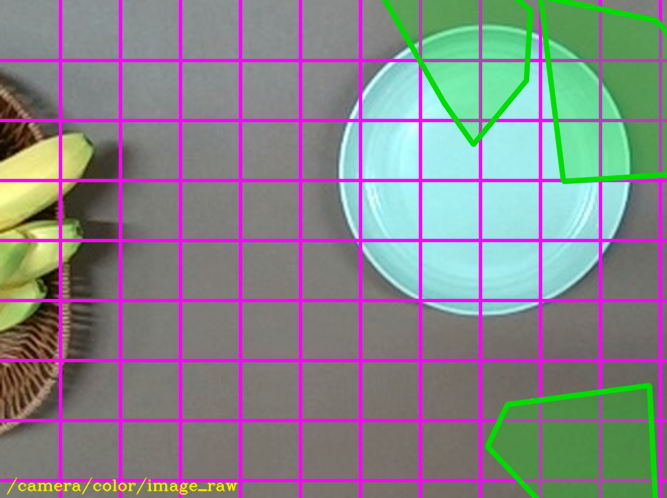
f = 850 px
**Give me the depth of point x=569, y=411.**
approx. 620 mm

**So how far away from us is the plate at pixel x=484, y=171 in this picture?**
approx. 597 mm

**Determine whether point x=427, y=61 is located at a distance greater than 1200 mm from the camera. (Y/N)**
N

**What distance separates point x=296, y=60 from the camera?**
approx. 602 mm

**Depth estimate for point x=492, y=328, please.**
approx. 616 mm

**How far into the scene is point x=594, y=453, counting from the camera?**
approx. 623 mm

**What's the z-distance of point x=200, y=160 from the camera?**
approx. 619 mm

